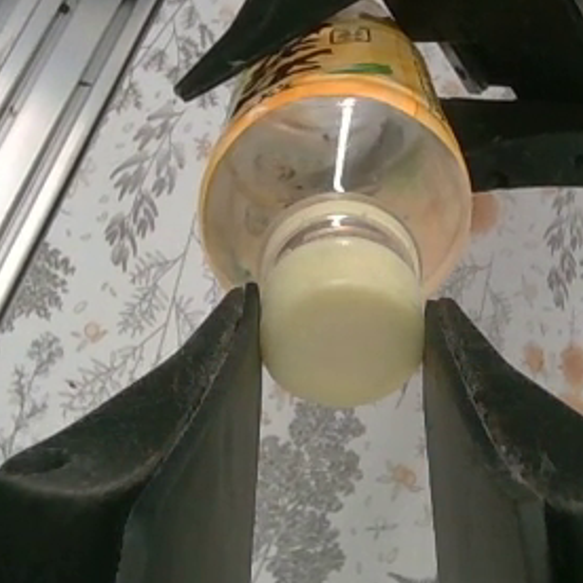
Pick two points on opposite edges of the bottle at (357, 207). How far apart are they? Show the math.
Physical size ≈ 6.0 cm
Edges: (222, 281), (459, 152)
Size in pixels = √((459 − 222)² + (281 − 152)²) = 270 px
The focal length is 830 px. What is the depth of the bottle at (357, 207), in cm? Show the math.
Distance from the camera = focal length × physical size / size in pixels = 830 × 6.0 / 270 = 18.4 cm
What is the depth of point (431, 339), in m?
0.14
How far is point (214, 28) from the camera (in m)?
0.55
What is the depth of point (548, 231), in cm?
63.2
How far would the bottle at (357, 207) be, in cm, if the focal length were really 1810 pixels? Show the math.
Distance from the camera = focal length × physical size / size in pixels = 1810 × 6.0 / 270 = 40.2 cm
